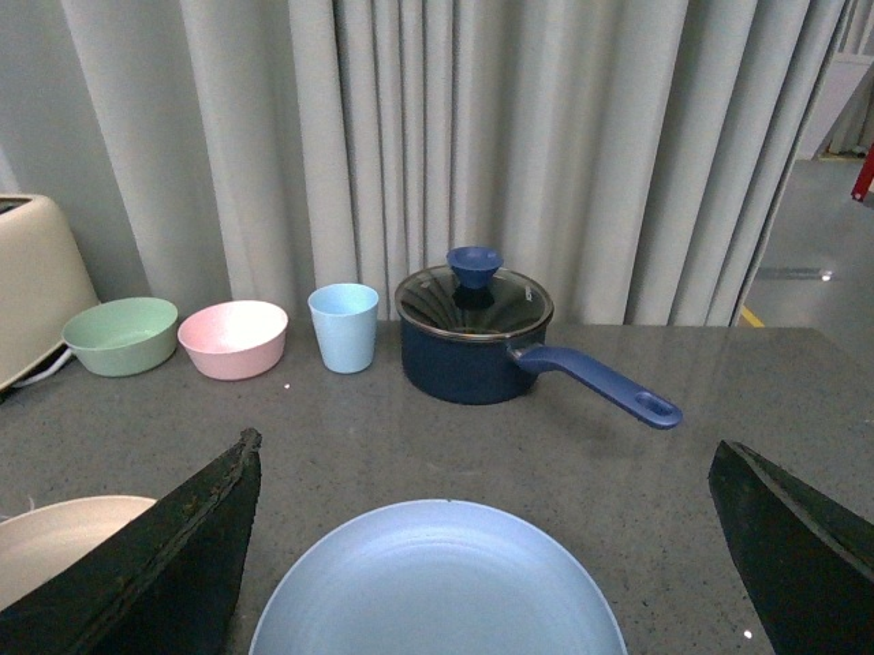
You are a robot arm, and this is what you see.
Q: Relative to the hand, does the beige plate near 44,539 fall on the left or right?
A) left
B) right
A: A
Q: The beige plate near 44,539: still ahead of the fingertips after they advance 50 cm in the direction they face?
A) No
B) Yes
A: A
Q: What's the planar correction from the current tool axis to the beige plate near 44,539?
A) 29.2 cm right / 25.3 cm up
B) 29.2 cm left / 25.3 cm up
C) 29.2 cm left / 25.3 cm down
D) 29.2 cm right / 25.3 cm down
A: C
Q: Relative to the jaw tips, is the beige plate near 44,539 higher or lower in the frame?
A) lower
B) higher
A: A
